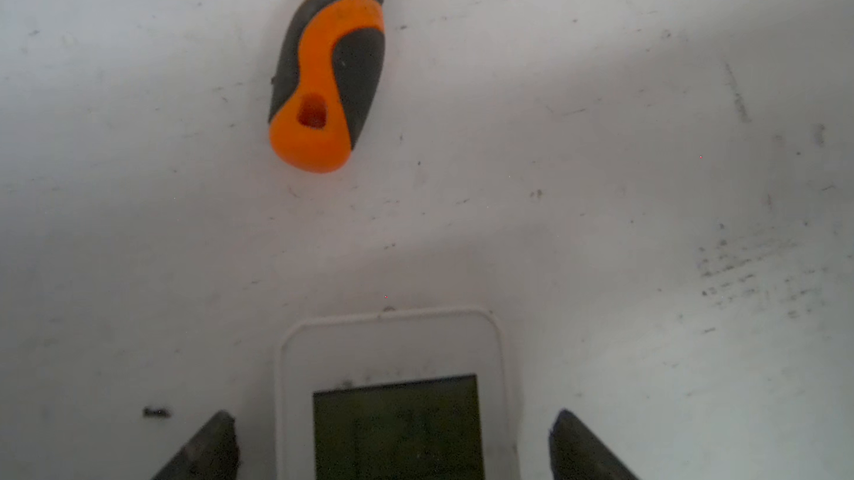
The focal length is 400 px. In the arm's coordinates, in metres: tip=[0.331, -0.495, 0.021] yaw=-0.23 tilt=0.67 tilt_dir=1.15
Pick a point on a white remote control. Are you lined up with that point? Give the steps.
White remote control: pixel (399, 463)
Going straight down, the gripper lands at: (386, 432)
Offset right in the picture ≈ 0.002 m
Offset up in the picture ≈ -0.005 m
Picture right, in the arm's axes = (cos(yaw), sin(yaw)) = (cos(-0.23), sin(-0.23)) = (0.974, -0.228)
Picture up, in the arm's axes = (-sin(yaw), cos(yaw)) = (0.228, 0.974)
Move = offset right × picture right + offset up × picture up = 0.002 × (0.974, -0.228) + (-0.005) × (0.228, 0.974) = (0.001, -0.005) m
Goal = tip + move = (0.331, -0.495) + (0.001, -0.005) = (0.332, -0.500) m
Distance to move = √(0.001² + (-0.005)²) = 0.005 m
Lined up (within 0.02 m)? 0.005 < 0.02, so yes
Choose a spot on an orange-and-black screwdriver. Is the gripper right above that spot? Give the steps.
Orange-and-black screwdriver: pixel (332, 37)
Going straight down, the gripper lands at: (386, 432)
Offset right in the picture ≈ -0.016 m
Offset up in the picture ≈ 0.085 m
Picture right, in the arm's axes = (cos(yaw), sin(yaw)) = (cos(-0.23), sin(-0.23)) = (0.974, -0.228)
Picture up, in the arm's axes = (-sin(yaw), cos(yaw)) = (0.228, 0.974)
Move = offset right × picture right + offset up × picture up = -0.016 × (0.974, -0.228) + 0.085 × (0.228, 0.974) = (0.004, 0.086) m
Goal = tip + move = (0.331, -0.495) + (0.004, 0.086) = (0.335, -0.409) m
Distance to move = √(0.004² + 0.086²) = 0.086 m
Lined up (within 0.02 m)? 0.086 ≥ 0.02, so no
